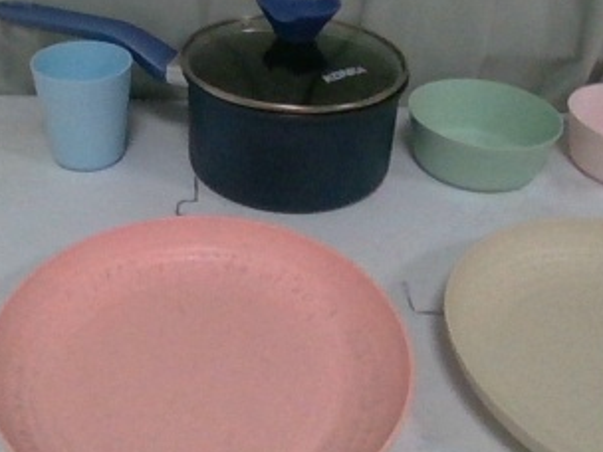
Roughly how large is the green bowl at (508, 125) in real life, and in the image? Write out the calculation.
Physical size ≈ 11.1 cm
Edges: (411, 135), (560, 135)
Apparent size = 560 − 411 = 149 px
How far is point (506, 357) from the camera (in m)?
0.440
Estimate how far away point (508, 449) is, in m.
0.404
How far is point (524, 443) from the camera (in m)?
0.389
